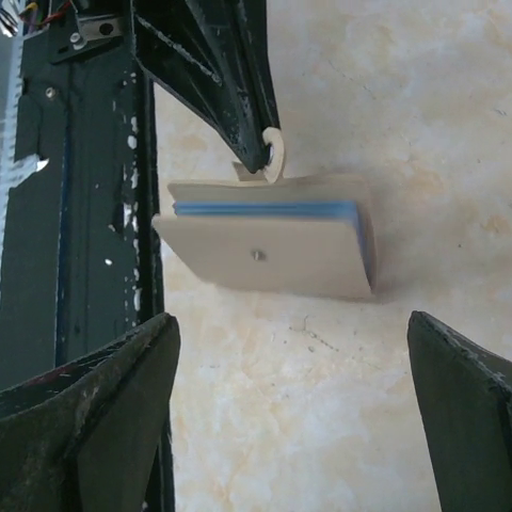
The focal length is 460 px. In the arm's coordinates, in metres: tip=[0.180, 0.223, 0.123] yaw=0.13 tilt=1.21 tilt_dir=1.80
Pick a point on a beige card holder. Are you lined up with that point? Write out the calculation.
Beige card holder: pixel (281, 255)
Where the gripper would land if lowered straight down: (352, 362)
Gap right in the picture ≈ -0.025 m
Gap up in the picture ≈ 0.047 m
Picture right, in the arm's axes = (cos(yaw), sin(yaw)) = (cos(0.13), sin(0.13)) = (0.992, 0.130)
Picture up, in the arm's axes = (-sin(yaw), cos(yaw)) = (-0.130, 0.992)
Move = gap right × picture right + gap up × picture up = -0.025 × (0.992, 0.130) + 0.047 × (-0.130, 0.992) = (-0.031, 0.043) m
Target = tip + move = (0.180, 0.223) + (-0.031, 0.043) = (0.149, 0.266) m
Distance to move = √((-0.031)² + 0.043²) = 0.053 m
Lined up (within 0.02 m)? 0.053 ≥ 0.02, so no
